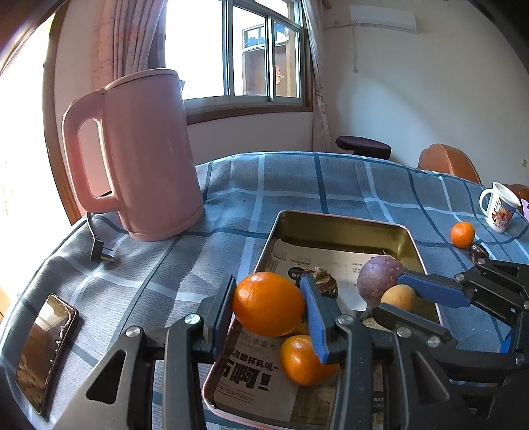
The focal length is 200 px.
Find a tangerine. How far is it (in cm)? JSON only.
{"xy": [268, 305], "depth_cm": 9.3}
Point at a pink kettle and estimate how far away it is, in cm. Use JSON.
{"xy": [138, 112], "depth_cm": 17.5}
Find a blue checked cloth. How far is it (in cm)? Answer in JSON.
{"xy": [155, 282], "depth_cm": 18.6}
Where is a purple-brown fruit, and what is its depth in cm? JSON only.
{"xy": [379, 274], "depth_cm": 14.3}
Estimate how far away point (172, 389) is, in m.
0.042
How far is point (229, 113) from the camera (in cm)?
117.5
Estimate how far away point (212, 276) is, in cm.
20.1
